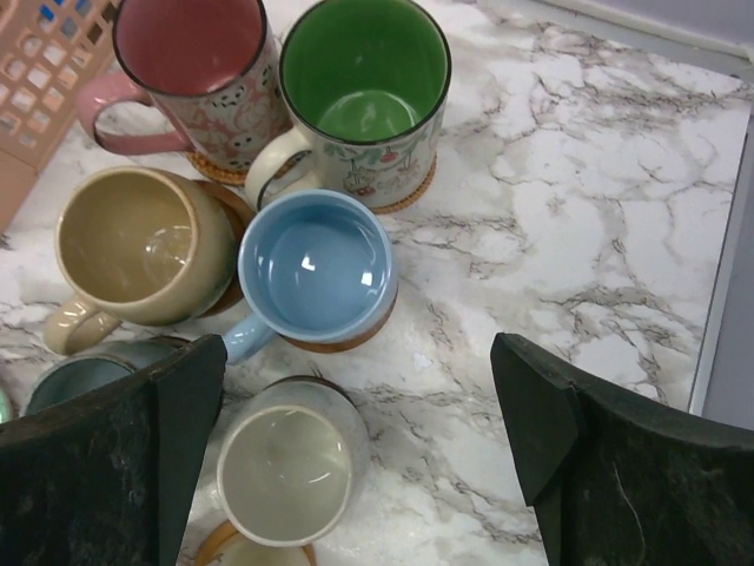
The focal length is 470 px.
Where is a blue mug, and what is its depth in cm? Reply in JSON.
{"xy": [316, 269], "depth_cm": 35.7}
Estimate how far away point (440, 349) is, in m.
0.364
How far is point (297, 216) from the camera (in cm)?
31.5
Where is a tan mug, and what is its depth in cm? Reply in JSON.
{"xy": [141, 242], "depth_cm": 33.9}
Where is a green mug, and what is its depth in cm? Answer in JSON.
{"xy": [365, 89], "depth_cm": 36.5}
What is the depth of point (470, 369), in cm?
36.3
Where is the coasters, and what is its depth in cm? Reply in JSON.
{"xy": [415, 189], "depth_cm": 36.4}
